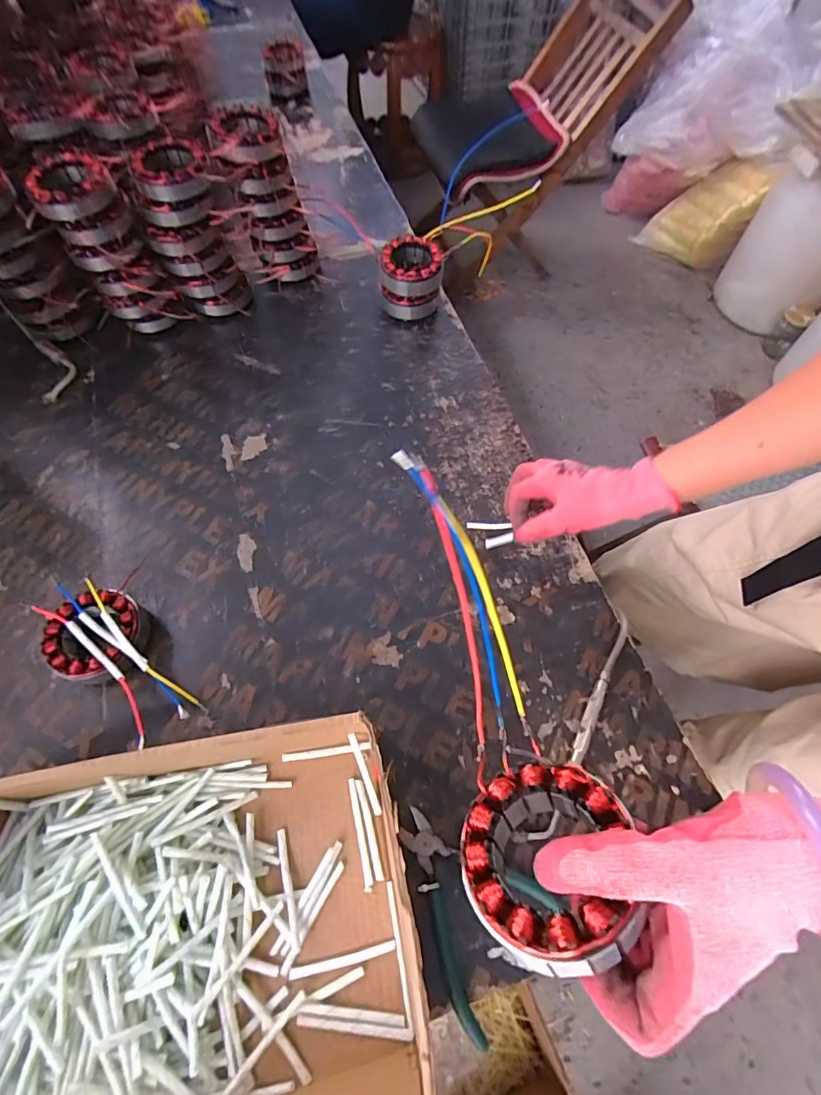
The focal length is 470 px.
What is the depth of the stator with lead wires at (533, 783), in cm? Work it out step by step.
Opposite edges: (421, 462), (507, 959)
Physical size ≈ 29.6 cm
Apparent size = √((507 - 421)² + (959 - 462)²) = 504 px
Distance from the camera = focal length × physical size / apparent size = 470 × 29.6 / 504 = 27.6 cm
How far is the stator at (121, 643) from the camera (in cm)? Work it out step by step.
Opposite edges: (32, 605), (143, 748)
Physical size ≈ 17.6 cm
Apparent size = √((143 - 32)² + (748 - 605)²) = 181 px
Distance from the camera = focal length × physical size / apparent size = 470 × 17.6 / 181 = 45.7 cm
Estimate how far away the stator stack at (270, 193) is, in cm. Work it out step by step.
Opposite edges: (233, 103), (289, 284)
Physical size ≈ 26.6 cm
Apparent size = √((289 - 233)² + (284 - 103)²) = 189 px
Distance from the camera = focal length × physical size / apparent size = 470 × 26.6 / 189 = 66.1 cm
